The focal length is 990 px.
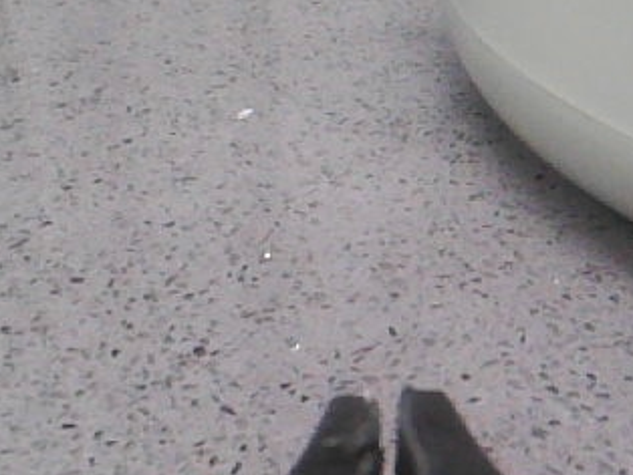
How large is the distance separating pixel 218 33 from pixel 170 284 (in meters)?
0.128

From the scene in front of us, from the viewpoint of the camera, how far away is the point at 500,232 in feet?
0.758

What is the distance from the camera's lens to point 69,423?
0.589ft

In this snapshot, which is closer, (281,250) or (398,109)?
(281,250)

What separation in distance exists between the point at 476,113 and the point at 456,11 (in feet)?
0.142

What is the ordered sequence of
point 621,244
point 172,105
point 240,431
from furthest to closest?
1. point 172,105
2. point 621,244
3. point 240,431

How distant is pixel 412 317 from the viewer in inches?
8.09

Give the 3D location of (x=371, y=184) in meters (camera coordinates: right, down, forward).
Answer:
(0.014, -0.013, 0.247)

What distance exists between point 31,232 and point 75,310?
0.100 ft

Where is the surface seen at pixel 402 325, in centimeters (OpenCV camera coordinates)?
(1.8, 1.8, 20.3)

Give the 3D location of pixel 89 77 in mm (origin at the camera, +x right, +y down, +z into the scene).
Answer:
(-64, -46, 288)

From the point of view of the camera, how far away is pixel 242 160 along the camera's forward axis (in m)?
0.254

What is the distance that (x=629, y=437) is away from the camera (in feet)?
0.586

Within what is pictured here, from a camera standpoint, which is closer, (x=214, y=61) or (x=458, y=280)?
(x=458, y=280)

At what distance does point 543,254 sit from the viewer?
8.82 inches

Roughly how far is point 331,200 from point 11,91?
0.100 m

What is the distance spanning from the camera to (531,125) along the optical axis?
22.0 centimetres

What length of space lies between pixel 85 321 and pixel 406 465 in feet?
0.386

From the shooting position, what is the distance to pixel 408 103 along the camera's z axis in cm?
28.3

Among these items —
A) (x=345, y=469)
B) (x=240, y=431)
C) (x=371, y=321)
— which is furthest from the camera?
(x=371, y=321)

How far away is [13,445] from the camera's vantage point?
0.175 metres

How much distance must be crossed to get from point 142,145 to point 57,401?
0.300 feet

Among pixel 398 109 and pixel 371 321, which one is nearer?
pixel 371 321
